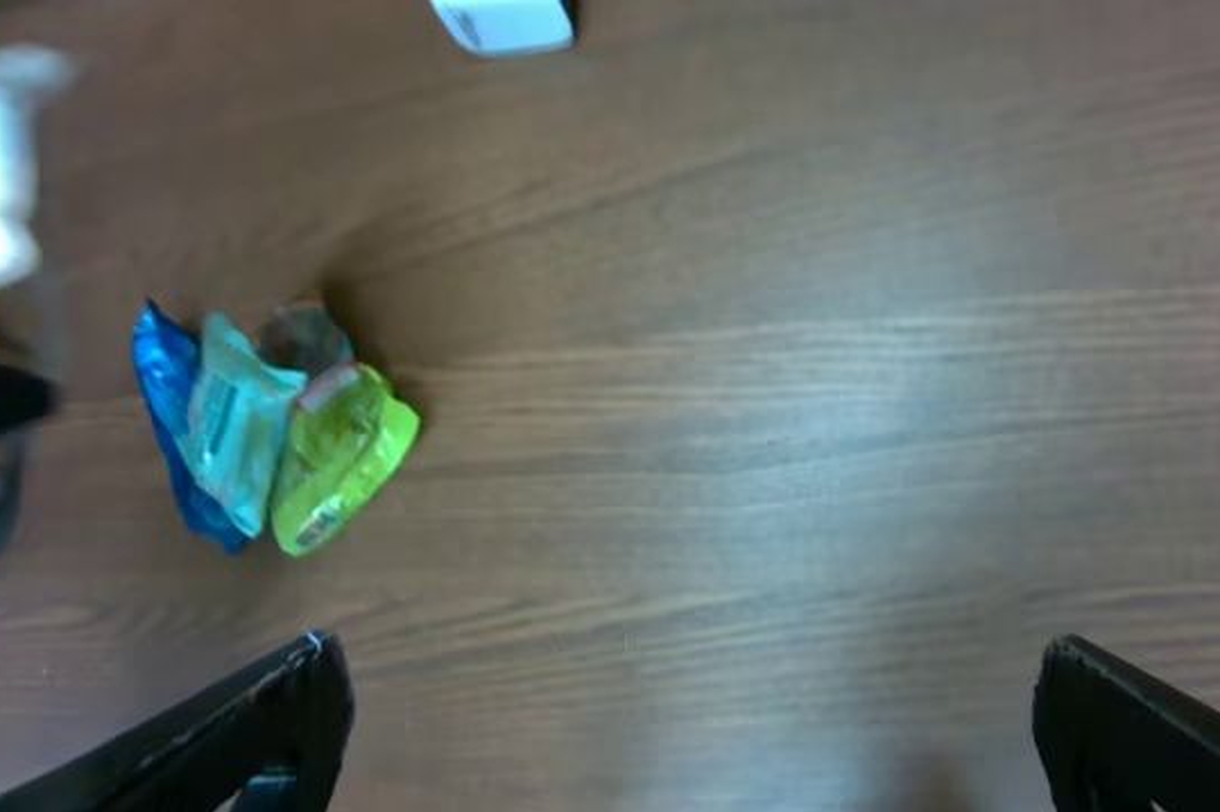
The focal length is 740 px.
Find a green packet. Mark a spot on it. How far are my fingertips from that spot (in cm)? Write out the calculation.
Where the fingertips would meet: at (686, 672), depth ≈ 9.5 cm
Green packet: at (349, 428), depth ≈ 49.2 cm
Ahead = object depth - fingertip depth = 49.2 - 9.5 = 39.7 cm
Right of the fingertips ≈ -22.8 cm
Down from the fingertips ≈ -1.8 cm
Total distance = sqrt(ahead^2 + right^2 + down^2) = sqrt(39.7^2 + (-22.8)^2 + (-1.8)^2) = 45.8 cm
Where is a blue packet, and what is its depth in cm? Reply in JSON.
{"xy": [164, 347], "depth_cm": 52.7}
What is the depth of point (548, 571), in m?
0.48
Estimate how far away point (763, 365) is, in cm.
46.0
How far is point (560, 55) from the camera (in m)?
0.52
